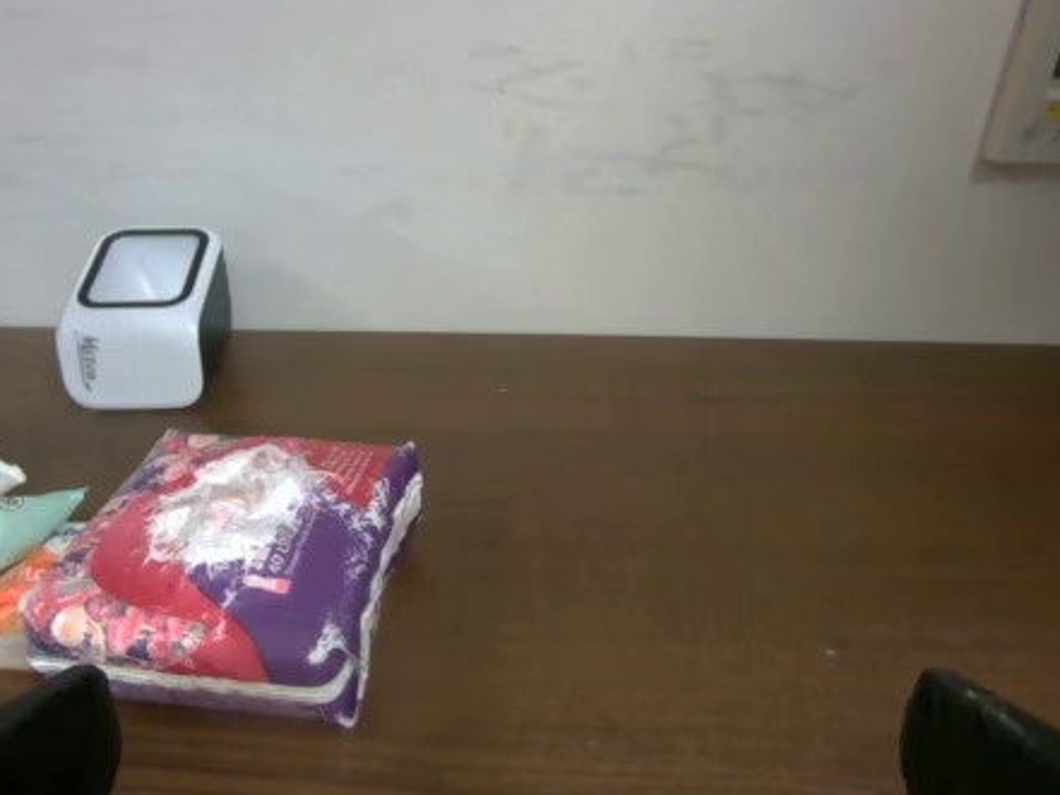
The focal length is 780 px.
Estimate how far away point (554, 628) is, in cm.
34.3
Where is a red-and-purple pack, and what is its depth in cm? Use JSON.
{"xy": [210, 592], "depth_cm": 27.5}
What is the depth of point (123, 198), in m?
0.581
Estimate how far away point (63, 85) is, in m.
0.542
